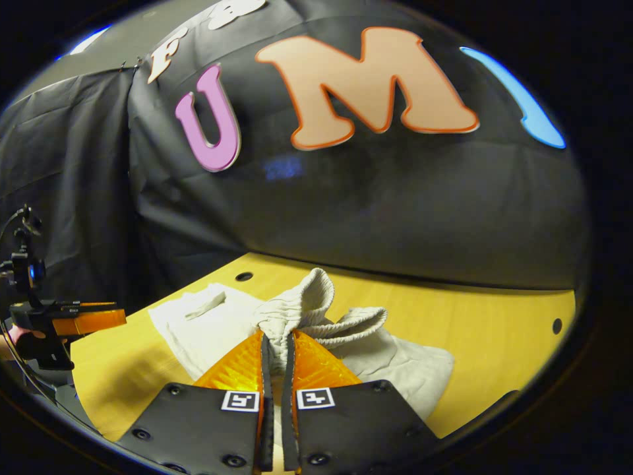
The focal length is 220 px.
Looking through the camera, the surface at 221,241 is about 68.4 centimeters away.
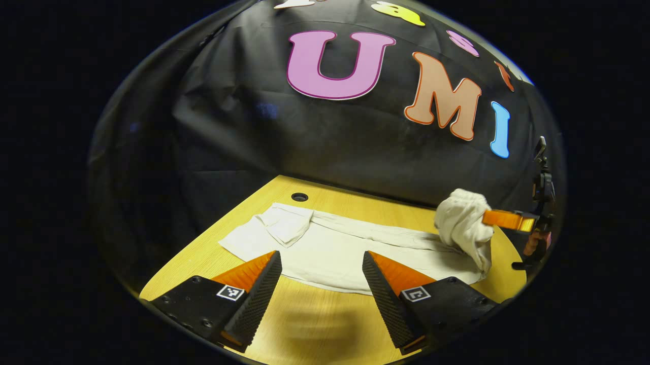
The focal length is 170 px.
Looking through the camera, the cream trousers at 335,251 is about 32.1 centimeters away.
